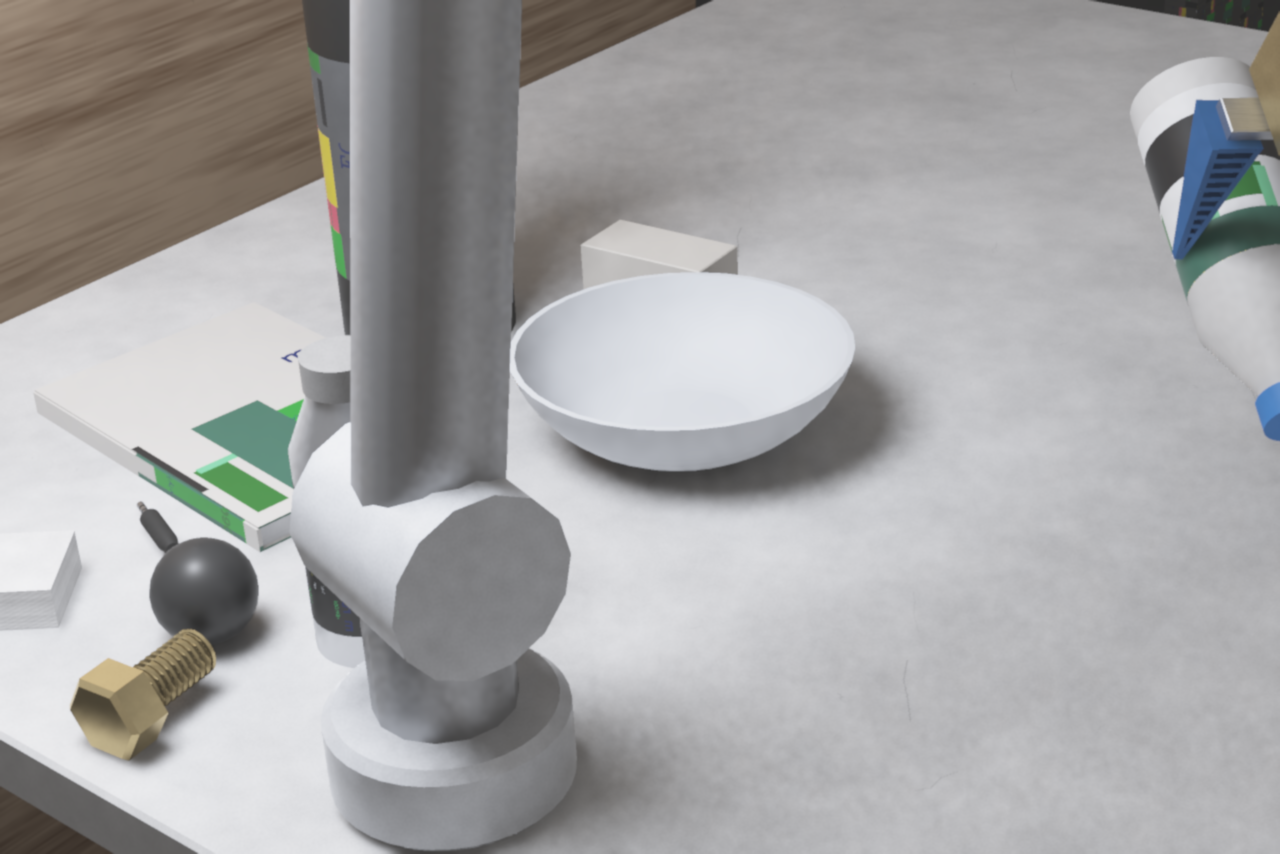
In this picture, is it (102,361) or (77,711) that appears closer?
(77,711)

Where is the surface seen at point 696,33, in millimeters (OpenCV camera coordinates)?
(39, -271, 1480)

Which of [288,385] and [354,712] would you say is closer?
[354,712]

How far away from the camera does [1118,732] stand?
30.66 inches

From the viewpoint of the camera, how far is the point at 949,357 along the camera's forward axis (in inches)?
41.00

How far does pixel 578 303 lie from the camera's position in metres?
1.02

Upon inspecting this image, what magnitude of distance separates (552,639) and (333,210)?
297mm

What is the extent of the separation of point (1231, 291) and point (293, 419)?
0.42 metres

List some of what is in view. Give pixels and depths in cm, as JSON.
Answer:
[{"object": "plug", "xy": [157, 528], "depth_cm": 91.9}, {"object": "bowl", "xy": [682, 367], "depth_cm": 102.8}]

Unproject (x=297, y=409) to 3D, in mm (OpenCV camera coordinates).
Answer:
(-160, -8, 1000)

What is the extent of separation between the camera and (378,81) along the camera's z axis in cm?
63.8

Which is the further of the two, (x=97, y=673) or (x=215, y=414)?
(x=215, y=414)

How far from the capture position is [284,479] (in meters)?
0.94

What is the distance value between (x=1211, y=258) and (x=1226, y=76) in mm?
92

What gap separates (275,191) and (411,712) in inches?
30.11

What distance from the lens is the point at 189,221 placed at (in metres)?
1.38

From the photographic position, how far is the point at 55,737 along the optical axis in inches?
31.77

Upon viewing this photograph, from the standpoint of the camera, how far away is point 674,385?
102.0 centimetres
